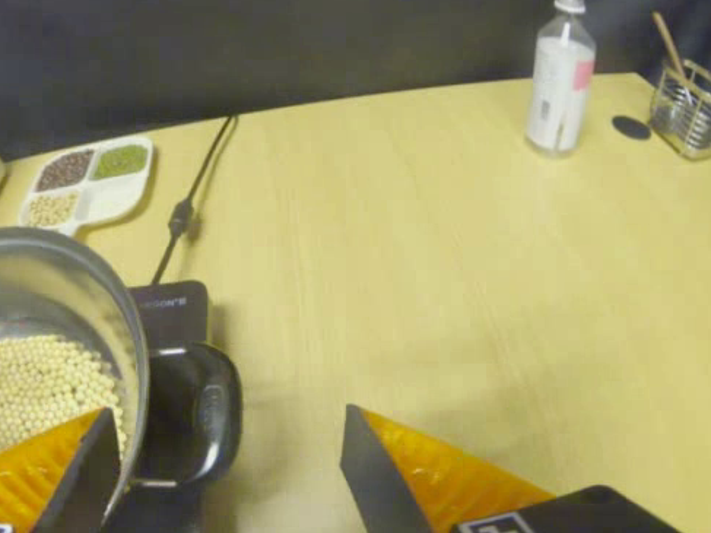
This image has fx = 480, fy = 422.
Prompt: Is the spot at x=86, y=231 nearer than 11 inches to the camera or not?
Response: nope

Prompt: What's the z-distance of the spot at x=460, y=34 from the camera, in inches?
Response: approx. 20.0 inches

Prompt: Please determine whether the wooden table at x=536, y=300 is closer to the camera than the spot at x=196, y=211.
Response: yep

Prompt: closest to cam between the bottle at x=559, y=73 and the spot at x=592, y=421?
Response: the spot at x=592, y=421

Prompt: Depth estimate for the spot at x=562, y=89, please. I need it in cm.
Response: approx. 40.6 centimetres

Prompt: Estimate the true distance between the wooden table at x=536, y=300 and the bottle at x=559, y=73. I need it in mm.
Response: approx. 244 millimetres

